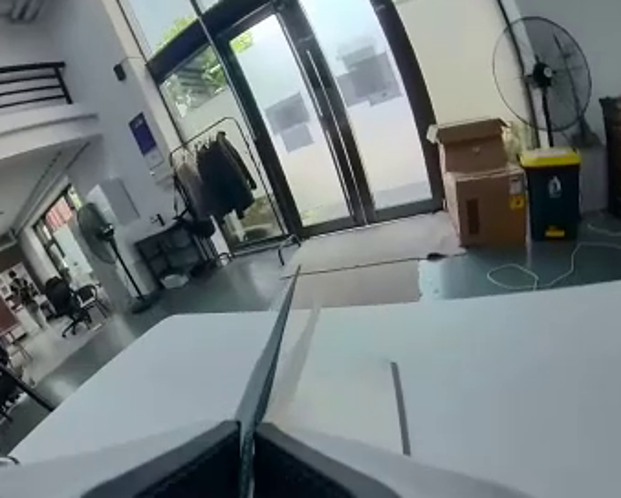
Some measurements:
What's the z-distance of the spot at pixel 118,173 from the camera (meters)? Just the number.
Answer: 3.214
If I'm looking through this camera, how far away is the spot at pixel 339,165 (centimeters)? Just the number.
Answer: 280.2
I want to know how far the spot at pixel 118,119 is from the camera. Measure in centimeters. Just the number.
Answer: 285.3
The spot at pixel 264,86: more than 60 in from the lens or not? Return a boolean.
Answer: true
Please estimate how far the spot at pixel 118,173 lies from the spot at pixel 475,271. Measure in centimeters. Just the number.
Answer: 410.6
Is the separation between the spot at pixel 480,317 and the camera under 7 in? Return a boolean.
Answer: false
